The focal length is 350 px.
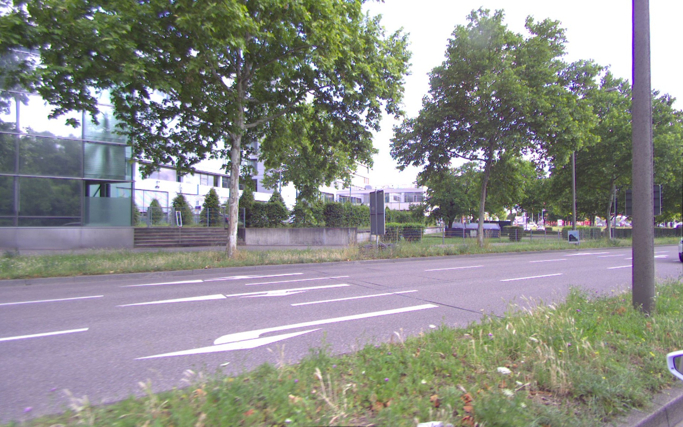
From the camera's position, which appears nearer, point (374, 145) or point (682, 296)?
point (682, 296)

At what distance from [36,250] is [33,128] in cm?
1059

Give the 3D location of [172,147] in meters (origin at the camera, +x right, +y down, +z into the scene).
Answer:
(-7.29, -2.80, 14.91)

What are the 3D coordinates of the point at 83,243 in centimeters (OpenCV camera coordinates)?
(-1380, 142, 1852)

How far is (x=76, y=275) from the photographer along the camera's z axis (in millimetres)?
9633

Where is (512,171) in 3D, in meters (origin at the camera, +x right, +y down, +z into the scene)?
(11.17, -2.85, 23.28)

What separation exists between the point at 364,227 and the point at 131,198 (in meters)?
15.7

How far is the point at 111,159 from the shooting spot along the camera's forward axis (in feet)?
62.8

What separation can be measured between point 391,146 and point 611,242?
67.5 ft

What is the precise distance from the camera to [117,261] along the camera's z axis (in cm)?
1045

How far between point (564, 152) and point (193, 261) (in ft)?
70.6

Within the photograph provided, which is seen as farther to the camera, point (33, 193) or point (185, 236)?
point (185, 236)

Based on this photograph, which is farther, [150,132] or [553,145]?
[553,145]

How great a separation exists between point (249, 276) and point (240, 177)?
5751cm

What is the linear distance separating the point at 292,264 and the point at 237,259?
6.43ft

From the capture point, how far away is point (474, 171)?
4099 centimetres

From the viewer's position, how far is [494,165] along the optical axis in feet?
80.0

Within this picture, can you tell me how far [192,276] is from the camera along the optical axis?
10.6 meters

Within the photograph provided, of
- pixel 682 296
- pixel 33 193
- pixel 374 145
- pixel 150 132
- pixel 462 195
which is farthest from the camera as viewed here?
pixel 462 195

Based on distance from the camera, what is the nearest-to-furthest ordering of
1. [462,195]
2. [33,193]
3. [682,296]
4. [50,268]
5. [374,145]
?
1. [682,296]
2. [50,268]
3. [374,145]
4. [33,193]
5. [462,195]

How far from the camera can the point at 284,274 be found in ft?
33.9

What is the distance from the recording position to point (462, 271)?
10946mm

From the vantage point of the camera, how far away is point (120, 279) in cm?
977
